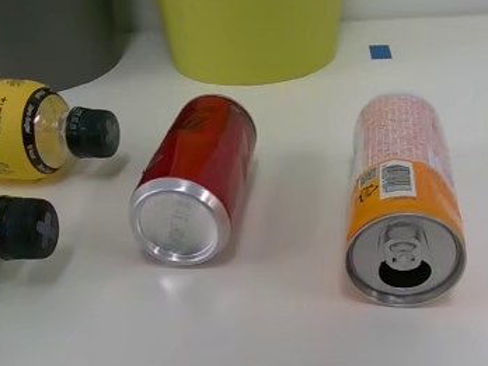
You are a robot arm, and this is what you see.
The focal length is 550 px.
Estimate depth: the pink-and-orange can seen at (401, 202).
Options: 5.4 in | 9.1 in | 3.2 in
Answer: 9.1 in
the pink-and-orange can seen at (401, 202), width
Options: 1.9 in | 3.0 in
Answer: 1.9 in
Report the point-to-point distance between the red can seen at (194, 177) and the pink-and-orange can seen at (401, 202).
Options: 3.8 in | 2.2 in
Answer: 3.8 in
